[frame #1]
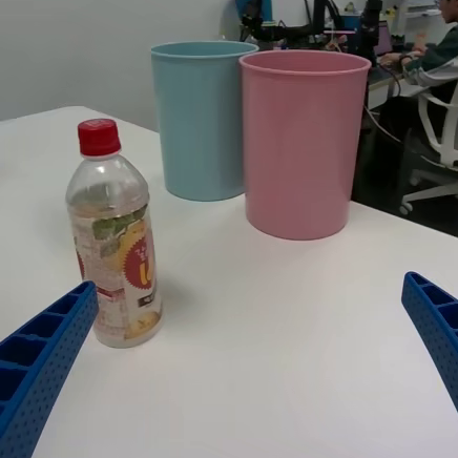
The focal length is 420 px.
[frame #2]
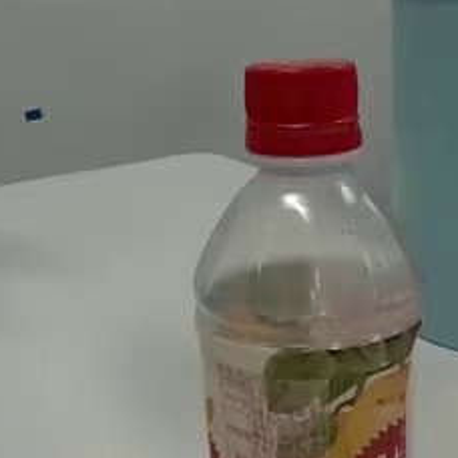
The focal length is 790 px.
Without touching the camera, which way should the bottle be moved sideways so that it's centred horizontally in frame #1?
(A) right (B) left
A
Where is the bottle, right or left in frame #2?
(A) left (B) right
B
